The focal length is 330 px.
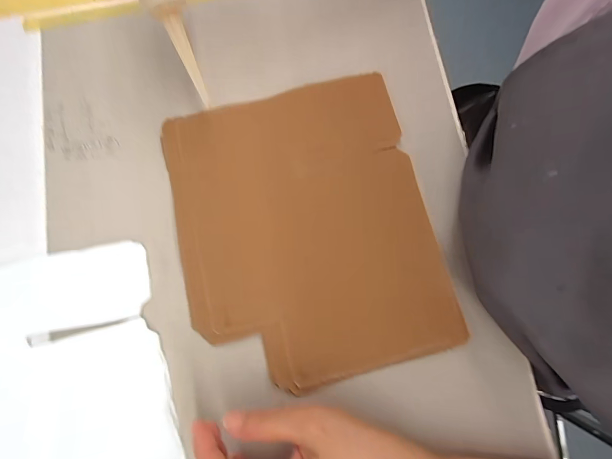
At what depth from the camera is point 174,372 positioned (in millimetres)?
260

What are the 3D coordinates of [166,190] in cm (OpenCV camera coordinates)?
(-12.2, -3.4, 29.1)

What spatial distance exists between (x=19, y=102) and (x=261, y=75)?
0.223 m

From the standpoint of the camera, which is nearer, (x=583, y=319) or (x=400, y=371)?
(x=583, y=319)

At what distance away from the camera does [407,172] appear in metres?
0.281

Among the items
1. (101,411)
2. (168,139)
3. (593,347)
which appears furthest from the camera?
(168,139)

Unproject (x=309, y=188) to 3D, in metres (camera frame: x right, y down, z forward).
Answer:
(0.003, -0.035, 0.285)

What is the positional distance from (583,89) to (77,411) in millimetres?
389

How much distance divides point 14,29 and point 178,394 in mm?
375

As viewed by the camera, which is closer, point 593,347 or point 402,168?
point 593,347

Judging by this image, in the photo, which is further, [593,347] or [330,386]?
[330,386]

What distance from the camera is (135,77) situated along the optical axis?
0.977ft

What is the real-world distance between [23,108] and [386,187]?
0.336 meters

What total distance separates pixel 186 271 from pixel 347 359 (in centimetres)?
14.9

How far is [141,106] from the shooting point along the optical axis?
30.0 centimetres

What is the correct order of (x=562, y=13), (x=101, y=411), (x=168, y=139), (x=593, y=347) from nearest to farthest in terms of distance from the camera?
1. (x=593, y=347)
2. (x=562, y=13)
3. (x=101, y=411)
4. (x=168, y=139)

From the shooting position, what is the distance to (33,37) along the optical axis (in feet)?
1.058

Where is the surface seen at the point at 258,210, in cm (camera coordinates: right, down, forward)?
(-4.0, -1.6, 28.2)

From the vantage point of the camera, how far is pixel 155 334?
10.37 inches

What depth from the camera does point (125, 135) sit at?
0.300 meters

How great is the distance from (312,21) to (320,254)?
22.4cm

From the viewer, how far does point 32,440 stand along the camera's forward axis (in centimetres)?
24.8

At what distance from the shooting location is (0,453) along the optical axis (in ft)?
0.808
